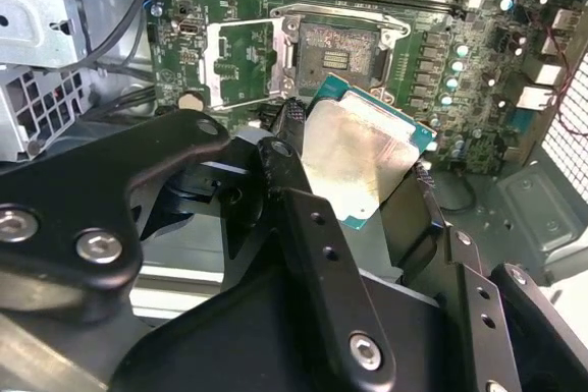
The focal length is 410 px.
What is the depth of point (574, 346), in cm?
9.0
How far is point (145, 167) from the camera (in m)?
0.080
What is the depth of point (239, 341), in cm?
6.2
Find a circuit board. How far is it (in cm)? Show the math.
Pixel: (415, 17)
Opposite edges: (153, 53), (553, 53)
Span in pixels = 553 - 153 = 400 px
Physical span ≈ 29.9 cm
Depth = focal length · physical span / span in pixels = 410 · 29.9 / 400 = 30.6 cm
